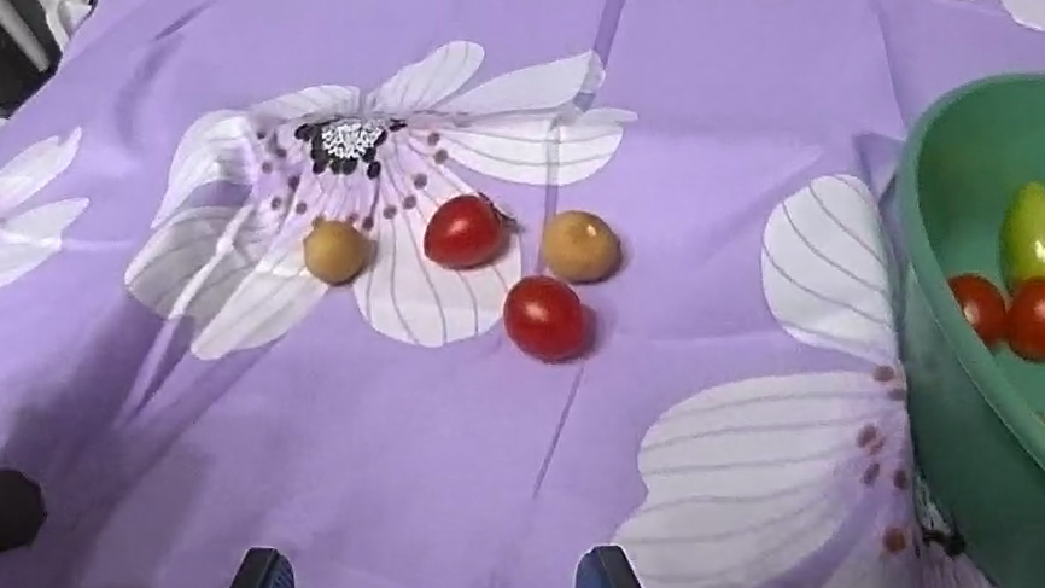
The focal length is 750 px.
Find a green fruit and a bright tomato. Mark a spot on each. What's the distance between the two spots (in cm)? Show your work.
Green fruit: at (1037, 234), depth: about 20.1 cm
Bright tomato: at (548, 321), depth: about 23.9 cm
Difference across the image: about 18.3 cm
Depth difference = 23.9 - 20.1 = 3.8 cm
Total distance = sqrt(difference across the image^2 + depth difference^2) = sqrt(18.3^2 + 3.8^2) = 18.7 cm
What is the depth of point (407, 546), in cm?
21.9
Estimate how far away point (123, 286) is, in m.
0.284
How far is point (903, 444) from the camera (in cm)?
16.2
